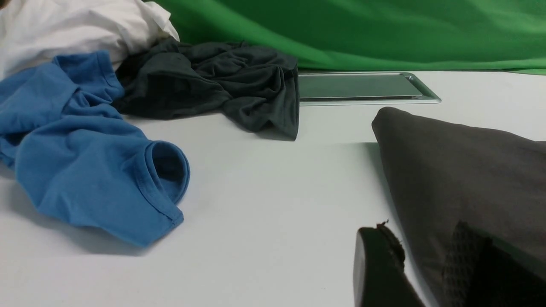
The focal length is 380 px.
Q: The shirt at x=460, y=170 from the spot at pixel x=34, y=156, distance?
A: 0.38 meters
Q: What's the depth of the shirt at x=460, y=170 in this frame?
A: 0.36 meters
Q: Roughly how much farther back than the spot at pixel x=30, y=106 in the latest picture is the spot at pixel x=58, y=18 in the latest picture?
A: 0.06 meters
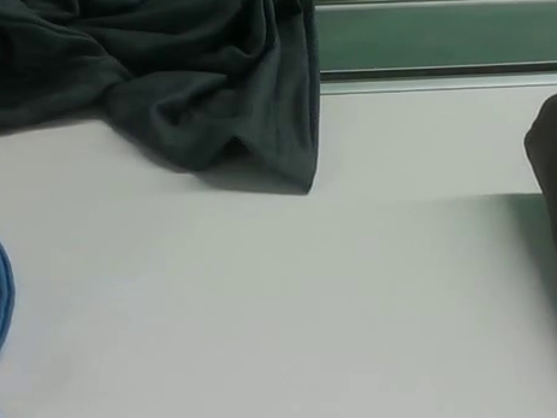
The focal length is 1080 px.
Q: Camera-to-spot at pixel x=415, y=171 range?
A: 0.48 meters
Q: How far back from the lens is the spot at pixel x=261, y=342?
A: 0.38 meters
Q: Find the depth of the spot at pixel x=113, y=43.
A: 0.53 meters
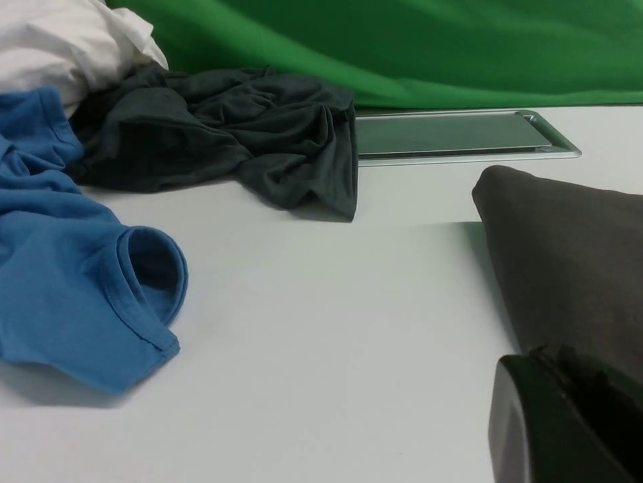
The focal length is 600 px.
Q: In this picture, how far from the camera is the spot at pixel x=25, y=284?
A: 0.31 meters
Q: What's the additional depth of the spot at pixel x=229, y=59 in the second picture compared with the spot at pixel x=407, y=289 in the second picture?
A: 0.13 meters
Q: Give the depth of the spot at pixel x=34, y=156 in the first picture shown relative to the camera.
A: 0.33 meters
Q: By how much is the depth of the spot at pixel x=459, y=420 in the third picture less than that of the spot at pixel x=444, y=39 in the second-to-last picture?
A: 0.31 meters
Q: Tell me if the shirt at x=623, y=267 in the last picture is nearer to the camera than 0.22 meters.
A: no
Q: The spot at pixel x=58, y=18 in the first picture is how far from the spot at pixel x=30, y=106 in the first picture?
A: 0.12 meters
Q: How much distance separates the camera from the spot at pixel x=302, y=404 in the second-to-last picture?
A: 0.35 meters
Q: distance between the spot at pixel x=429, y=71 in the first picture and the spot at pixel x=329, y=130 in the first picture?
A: 0.29 meters
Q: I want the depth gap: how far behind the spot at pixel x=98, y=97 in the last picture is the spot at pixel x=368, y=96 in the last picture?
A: 0.12 meters
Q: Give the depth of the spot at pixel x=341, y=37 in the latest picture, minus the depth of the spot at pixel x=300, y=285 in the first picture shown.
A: 0.33 meters
